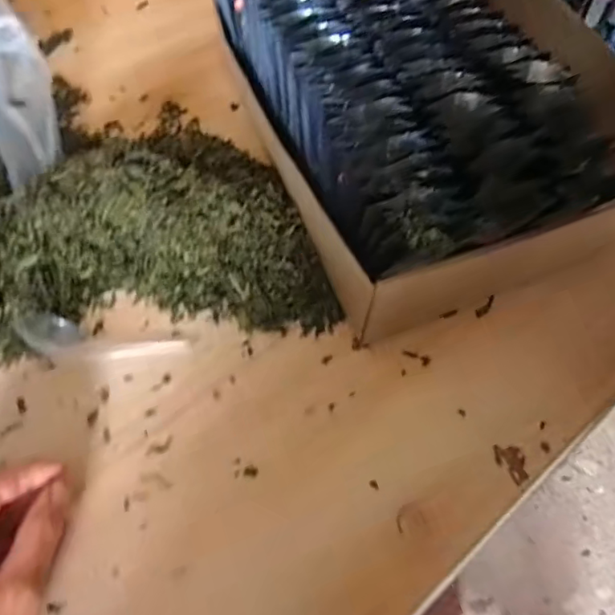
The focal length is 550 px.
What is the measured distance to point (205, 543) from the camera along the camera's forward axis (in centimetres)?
33.8

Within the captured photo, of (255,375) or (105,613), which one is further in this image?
(255,375)

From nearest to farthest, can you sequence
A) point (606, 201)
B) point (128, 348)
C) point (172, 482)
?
1. point (606, 201)
2. point (172, 482)
3. point (128, 348)

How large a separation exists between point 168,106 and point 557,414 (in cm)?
40.5

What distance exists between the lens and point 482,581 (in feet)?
3.197

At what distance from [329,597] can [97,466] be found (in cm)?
15.9

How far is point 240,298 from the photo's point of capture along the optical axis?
1.271 ft

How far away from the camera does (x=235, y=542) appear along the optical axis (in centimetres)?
33.9

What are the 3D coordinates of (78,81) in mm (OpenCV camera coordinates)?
(-212, -210, 500)

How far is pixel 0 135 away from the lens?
430 mm

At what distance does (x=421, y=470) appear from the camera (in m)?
0.353

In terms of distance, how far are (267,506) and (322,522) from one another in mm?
34

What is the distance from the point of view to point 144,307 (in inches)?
15.81

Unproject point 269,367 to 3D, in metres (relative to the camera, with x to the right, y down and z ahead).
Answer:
(-0.025, 0.040, 0.381)

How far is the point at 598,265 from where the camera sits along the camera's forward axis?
42.3cm

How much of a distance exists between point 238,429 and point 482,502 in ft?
0.519

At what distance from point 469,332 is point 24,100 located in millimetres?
396

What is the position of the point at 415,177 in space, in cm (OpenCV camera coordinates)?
(6.0, -7.2, 29.6)

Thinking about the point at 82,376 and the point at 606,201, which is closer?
the point at 606,201

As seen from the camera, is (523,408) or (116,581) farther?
(523,408)

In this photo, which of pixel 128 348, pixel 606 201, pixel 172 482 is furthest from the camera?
pixel 128 348

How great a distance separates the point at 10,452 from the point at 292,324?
0.192m

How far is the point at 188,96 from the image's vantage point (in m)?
0.490
